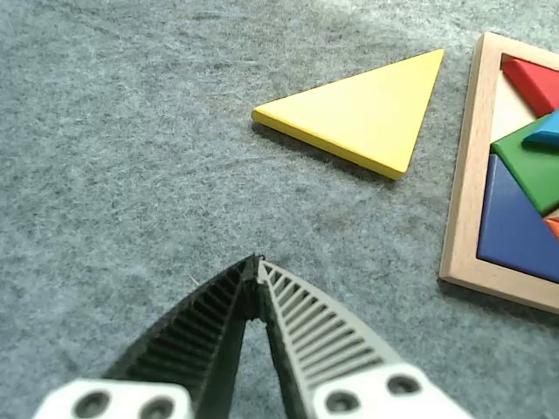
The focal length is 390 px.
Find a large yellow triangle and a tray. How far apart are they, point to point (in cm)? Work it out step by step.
Large yellow triangle: pixel (367, 109), depth ≈ 16.7 cm
Tray: pixel (463, 175), depth ≈ 16.5 cm
Gap across the image ≈ 4.8 cm
Depth gap = 16.7 - 16.5 = 0.2 cm
Total distance = sqrt(gap across the image^2 + depth gap^2) = sqrt(4.8^2 + 0.2^2) = 4.8 cm
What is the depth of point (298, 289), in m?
0.11
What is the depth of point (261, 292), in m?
0.12
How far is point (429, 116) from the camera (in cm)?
18.1
